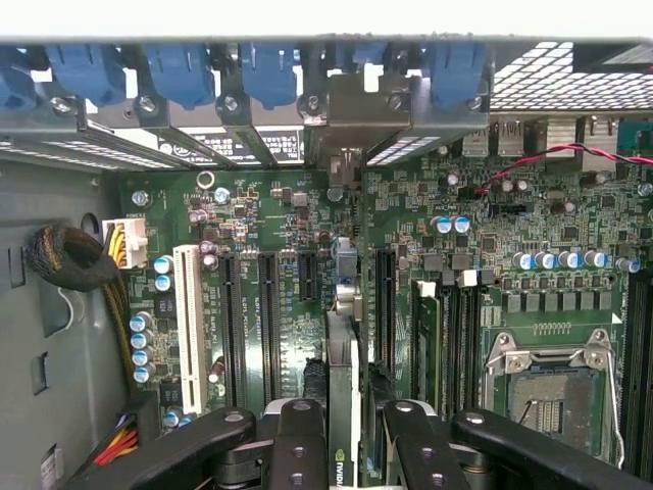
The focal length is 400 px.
> Estimate the distance between the camera and pixel x=525, y=206. No need to be exact. Tell me briefly.
That's 8 inches.
> Pixel x=111, y=346: less than 10 inches from camera? (yes/no)
Yes.
> Pixel x=33, y=368 and pixel x=277, y=317: distance? No need to be exact. Tell me briefly.
Around 4 inches.
> What is the distance between the camera and pixel x=33, y=368? No need to be exact. Tell me briefly.
Approximately 6 inches.
> Depth of pixel x=491, y=231 from the viewer? No need to be exact. Tell me briefly.
Roughly 8 inches.
> Would you say pixel x=420, y=351 sits under 4.5 inches away from the camera? (yes/no)
No.
> Tell me the distance between pixel x=420, y=351 and pixel x=111, y=346. No need to be exact. Tell me briefly.
I'd say 6 inches.
> Give me the depth of pixel x=277, y=317. No need to be exact. Tell me briefly.
Approximately 8 inches.
